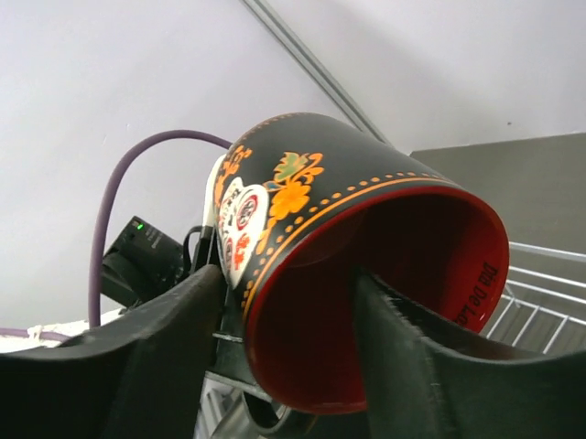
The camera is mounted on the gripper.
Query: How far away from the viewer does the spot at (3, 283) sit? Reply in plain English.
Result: Roughly 67.7 cm.
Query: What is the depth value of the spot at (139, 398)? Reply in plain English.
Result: 6.8 cm.
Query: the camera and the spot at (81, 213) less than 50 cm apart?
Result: no
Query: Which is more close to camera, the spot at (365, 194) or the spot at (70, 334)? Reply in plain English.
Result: Closer: the spot at (365, 194)
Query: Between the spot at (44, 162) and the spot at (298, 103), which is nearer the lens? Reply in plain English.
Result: Closer: the spot at (44, 162)
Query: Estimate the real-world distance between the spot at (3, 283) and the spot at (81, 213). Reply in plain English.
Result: Looks like 19.4 cm.
